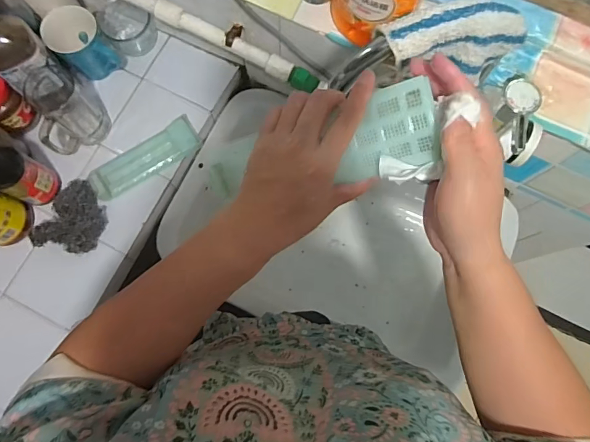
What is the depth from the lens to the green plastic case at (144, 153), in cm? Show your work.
Opposite edges: (94, 192), (194, 129)
Actual span across the view ≈ 21.2 cm
Apparent span = √((194 - 94)² + (192 - 129)²) = 118 px
Focal length ≈ 410 px
Distance = focal length × actual span / apparent span = 410 × 21.2 / 118 = 73.7 cm
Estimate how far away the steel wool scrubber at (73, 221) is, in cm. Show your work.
Opposite edges: (85, 179), (36, 246)
Actual span across the view ≈ 14.1 cm
Apparent span = √((85 - 36)² + (246 - 179)²) = 83 px
Distance = focal length × actual span / apparent span = 410 × 14.1 / 83 = 69.7 cm
